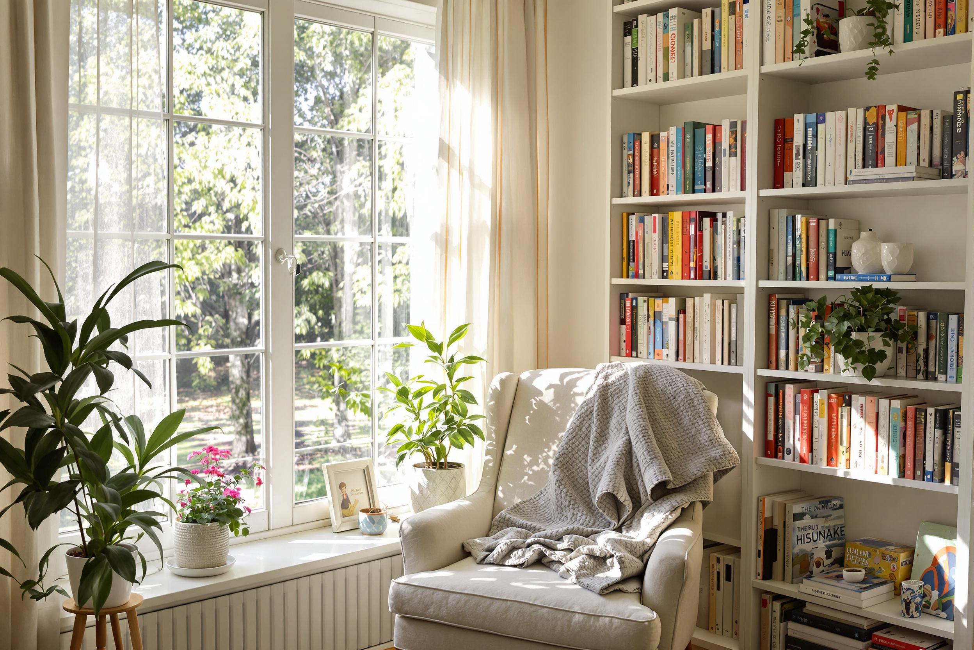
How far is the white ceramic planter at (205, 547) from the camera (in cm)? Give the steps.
Edges: (174, 544), (229, 544)
True size ≈ 16.6 cm
Size in the image = 229 - 174 = 55 px
Focal length ≈ 840 px
Distance = focal length * true size / size in the image = 840 * 16.6 / 55 = 253.5 cm
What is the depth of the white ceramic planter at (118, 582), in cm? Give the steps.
Edges: (65, 560), (135, 560)
True size ≈ 17.1 cm
Size in the image = 135 - 65 = 70 px
Distance = focal length * true size / size in the image = 840 * 17.1 / 70 = 205.2 cm
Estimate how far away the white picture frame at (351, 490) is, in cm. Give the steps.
Edges: (346, 460), (357, 527)
True size ≈ 24.6 cm
Size in the image = sqrt((357 - 346)^2 + (527 - 460)^2) = 68 px
Distance = focal length * true size / size in the image = 840 * 24.6 / 68 = 303.9 cm
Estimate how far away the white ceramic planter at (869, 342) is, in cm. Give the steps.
Edges: (836, 355), (894, 355)
True size ≈ 16.6 cm
Size in the image = 894 - 836 = 58 px
Distance = focal length * true size / size in the image = 840 * 16.6 / 58 = 240.4 cm
